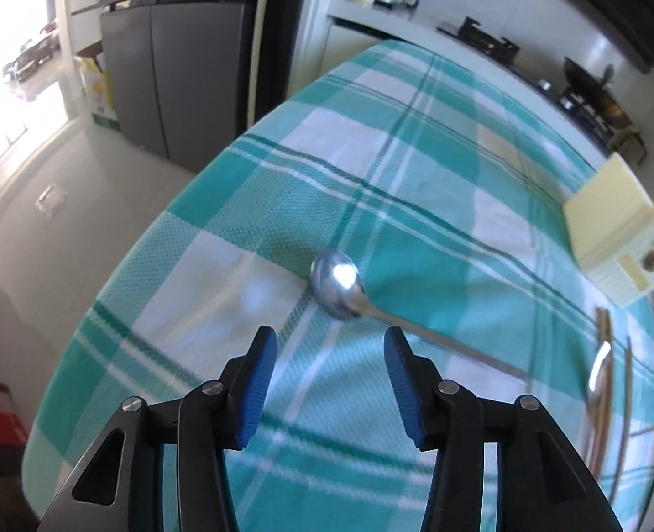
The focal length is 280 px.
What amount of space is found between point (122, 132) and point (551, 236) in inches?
67.11

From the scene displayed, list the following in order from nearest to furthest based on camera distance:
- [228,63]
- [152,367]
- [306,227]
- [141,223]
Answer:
1. [152,367]
2. [306,227]
3. [228,63]
4. [141,223]

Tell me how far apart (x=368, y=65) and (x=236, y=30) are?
1.523ft

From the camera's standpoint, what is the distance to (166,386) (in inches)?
4.57

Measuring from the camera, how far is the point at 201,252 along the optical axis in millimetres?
155

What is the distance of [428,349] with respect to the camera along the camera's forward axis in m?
0.156

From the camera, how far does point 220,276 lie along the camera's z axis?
0.494ft

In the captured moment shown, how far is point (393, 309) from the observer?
6.41 inches

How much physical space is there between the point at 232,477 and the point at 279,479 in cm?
2.3

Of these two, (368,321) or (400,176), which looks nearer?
(368,321)

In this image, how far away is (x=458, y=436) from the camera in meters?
0.057

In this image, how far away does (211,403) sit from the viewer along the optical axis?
69mm

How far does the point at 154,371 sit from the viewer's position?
0.118 meters

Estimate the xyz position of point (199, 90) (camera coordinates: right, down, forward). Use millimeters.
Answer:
(-416, -570, 719)

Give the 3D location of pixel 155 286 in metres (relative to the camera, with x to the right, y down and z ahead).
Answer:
(-0.098, 0.012, 0.139)

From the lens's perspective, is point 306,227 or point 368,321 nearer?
point 368,321

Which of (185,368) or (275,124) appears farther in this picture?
(275,124)

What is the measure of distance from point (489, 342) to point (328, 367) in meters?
0.114

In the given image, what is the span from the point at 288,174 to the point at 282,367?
0.133 meters

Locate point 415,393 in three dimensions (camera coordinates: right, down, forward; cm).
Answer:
(2.7, 3.9, 7.7)

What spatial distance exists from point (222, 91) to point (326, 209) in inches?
30.56

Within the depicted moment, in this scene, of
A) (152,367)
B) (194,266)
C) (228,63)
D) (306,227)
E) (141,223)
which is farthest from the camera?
(141,223)

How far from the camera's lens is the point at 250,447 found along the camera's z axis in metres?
0.111
